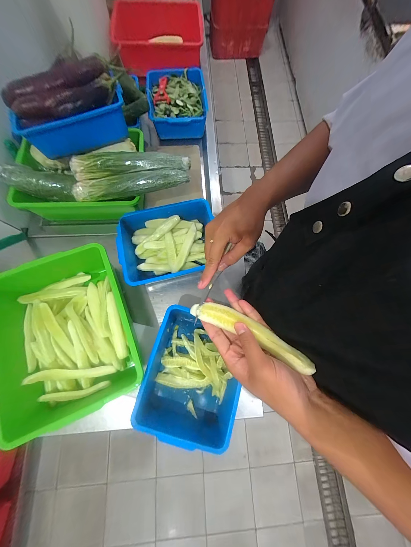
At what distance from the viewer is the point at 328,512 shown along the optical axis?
114.7 cm

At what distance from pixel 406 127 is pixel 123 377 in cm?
67.9

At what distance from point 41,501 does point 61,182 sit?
1852mm

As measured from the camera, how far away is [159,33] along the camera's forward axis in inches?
34.54

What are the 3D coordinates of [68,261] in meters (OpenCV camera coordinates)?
(-0.387, -0.034, 0.515)

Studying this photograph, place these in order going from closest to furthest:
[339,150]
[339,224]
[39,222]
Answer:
[339,224] → [339,150] → [39,222]

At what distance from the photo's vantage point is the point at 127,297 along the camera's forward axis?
590mm

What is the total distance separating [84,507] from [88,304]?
1488 millimetres

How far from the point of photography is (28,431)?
38.9cm

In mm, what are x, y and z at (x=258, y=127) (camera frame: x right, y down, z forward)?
(599, -1637, 2048)

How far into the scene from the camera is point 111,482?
3.775 ft

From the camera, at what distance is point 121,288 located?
587mm

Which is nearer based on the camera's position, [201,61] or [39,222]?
[39,222]

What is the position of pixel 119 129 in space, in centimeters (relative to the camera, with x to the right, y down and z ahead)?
(-25.7, -43.0, 54.4)

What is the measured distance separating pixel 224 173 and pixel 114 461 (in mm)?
2406

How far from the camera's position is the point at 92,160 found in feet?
1.712

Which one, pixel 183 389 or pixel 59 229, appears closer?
pixel 183 389

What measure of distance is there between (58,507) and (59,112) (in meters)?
1.952

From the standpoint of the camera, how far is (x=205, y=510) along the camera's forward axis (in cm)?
116.1

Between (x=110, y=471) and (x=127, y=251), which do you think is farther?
(x=110, y=471)

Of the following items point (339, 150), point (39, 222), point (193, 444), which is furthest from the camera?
point (39, 222)

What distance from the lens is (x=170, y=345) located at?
1.813 ft

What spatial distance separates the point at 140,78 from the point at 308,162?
102.6 centimetres
